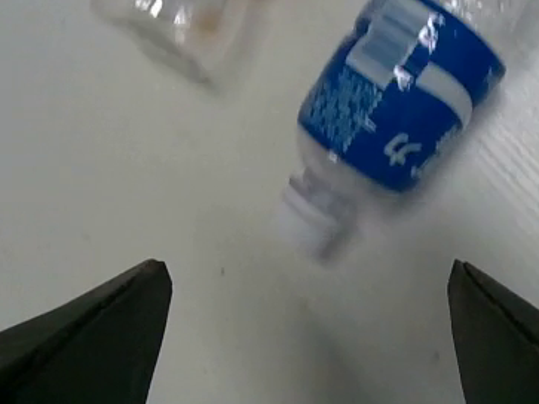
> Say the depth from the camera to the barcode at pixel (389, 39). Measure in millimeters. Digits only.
219
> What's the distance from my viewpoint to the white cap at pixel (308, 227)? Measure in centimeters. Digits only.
25.0
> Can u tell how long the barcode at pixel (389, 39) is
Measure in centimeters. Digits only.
3.3
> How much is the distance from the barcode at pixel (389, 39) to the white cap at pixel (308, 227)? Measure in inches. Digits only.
3.3
